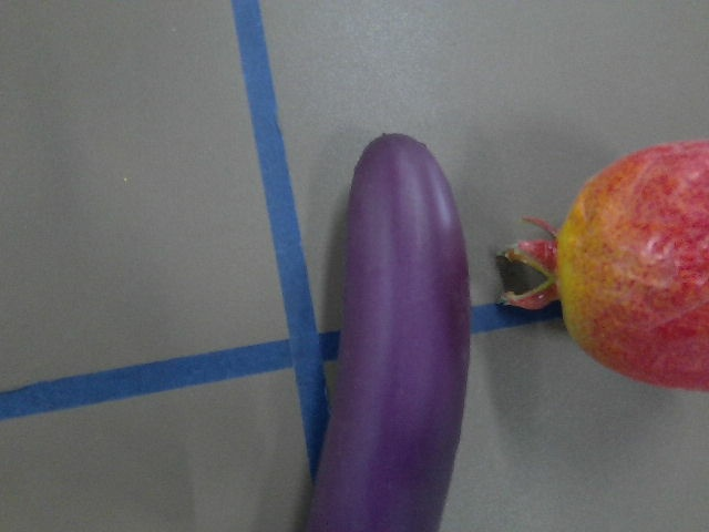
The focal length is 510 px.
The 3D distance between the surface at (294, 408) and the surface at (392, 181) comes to eight centimetres.
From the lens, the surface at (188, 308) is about eighteen centimetres away.
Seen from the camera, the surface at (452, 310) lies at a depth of sixteen centimetres.
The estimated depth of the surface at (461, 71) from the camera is twenty centimetres.
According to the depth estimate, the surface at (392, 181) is sixteen centimetres from the camera.
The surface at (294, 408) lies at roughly eighteen centimetres from the camera.
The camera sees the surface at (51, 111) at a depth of eighteen centimetres.
